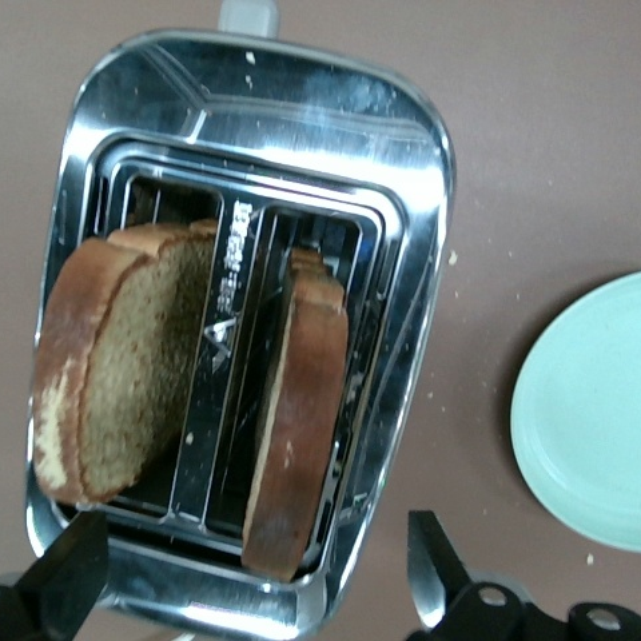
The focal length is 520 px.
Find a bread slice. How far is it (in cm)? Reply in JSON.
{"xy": [297, 419], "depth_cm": 15.5}
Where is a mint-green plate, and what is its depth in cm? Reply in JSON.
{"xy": [612, 419], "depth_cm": 36.1}
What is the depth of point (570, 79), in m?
0.330
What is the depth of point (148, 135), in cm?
18.6
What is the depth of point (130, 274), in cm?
16.7
